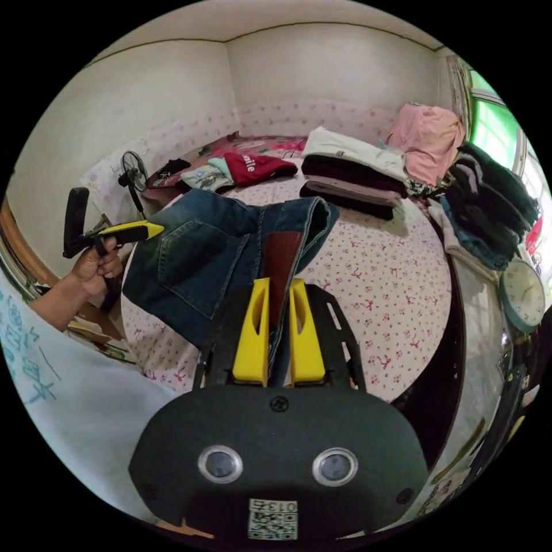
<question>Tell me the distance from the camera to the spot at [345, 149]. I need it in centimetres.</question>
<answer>41.1</answer>
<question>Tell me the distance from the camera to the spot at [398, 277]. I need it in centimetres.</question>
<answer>37.3</answer>
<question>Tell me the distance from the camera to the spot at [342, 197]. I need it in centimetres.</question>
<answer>52.6</answer>
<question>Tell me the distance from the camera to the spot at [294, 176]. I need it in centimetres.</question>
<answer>73.5</answer>
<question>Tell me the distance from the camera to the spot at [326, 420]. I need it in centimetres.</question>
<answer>3.9</answer>
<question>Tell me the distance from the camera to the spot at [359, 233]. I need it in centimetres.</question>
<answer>47.2</answer>
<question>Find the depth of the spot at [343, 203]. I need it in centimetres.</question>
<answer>53.7</answer>
